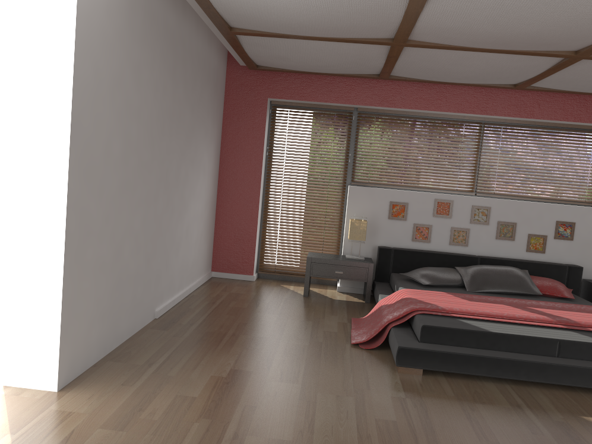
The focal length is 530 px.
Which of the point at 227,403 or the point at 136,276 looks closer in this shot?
the point at 227,403

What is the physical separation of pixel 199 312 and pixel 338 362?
149 centimetres

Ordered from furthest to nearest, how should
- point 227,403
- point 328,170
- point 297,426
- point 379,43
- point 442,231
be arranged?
point 328,170, point 442,231, point 379,43, point 227,403, point 297,426

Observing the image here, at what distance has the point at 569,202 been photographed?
594cm

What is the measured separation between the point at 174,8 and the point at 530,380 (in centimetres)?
370

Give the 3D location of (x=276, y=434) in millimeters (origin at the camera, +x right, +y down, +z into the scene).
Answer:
(-94, 1025, 2531)

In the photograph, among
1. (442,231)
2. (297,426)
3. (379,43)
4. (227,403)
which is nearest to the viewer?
(297,426)

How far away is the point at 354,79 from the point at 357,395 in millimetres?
3822

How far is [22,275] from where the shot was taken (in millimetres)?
2749

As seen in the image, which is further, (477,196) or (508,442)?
(477,196)

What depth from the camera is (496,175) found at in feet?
19.9

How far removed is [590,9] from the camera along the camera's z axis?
3039mm

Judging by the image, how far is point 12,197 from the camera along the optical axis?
272 cm

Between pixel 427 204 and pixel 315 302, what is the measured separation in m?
1.68

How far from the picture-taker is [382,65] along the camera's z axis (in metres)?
5.00

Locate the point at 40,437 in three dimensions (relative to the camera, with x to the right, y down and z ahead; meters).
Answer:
(-1.13, 0.95, 2.32)

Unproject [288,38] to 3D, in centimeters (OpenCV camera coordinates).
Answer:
(-6, -150, 430)

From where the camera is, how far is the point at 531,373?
3.42 m

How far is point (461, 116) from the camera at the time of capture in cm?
595

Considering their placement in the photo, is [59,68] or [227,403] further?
[227,403]

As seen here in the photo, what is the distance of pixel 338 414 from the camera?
9.22ft

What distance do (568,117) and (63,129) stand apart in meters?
5.18

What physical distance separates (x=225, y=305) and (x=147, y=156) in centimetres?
172
